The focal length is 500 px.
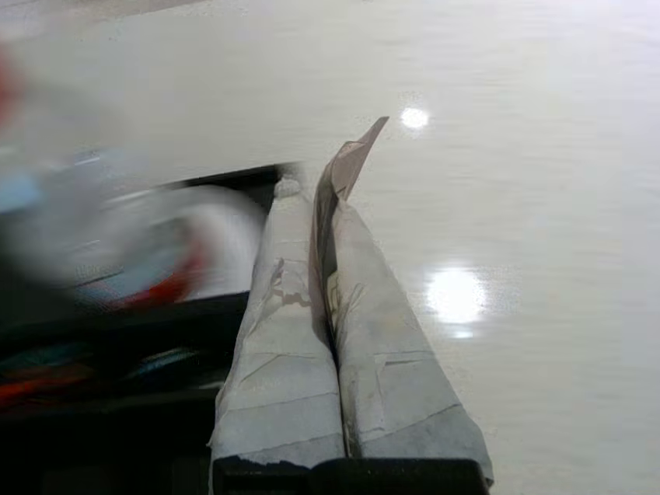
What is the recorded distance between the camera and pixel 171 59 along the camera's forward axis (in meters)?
0.389

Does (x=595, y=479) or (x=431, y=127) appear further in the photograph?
(x=431, y=127)

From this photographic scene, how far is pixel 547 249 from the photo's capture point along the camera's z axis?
304 millimetres

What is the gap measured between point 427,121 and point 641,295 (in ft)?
0.524

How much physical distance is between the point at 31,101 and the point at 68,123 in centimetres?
5.3

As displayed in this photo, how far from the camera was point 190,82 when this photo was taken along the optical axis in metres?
0.378

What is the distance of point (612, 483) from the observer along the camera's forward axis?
0.257 meters

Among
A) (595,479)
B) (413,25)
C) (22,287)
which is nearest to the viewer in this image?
(595,479)

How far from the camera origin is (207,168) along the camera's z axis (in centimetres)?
34.7

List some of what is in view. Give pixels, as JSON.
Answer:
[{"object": "thin pale-pink sachet", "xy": [355, 157]}]

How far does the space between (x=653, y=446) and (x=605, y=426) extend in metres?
0.021

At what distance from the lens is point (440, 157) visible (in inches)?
13.10

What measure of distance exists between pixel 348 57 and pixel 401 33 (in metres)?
0.042

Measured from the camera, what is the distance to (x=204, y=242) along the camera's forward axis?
305 millimetres

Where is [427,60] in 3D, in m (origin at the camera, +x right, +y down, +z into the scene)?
(0.067, -0.131, 0.362)

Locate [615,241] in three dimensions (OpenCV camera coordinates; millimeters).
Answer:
(160, -3, 302)

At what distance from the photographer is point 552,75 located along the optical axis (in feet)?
1.139

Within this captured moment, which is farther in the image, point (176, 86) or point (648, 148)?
point (176, 86)
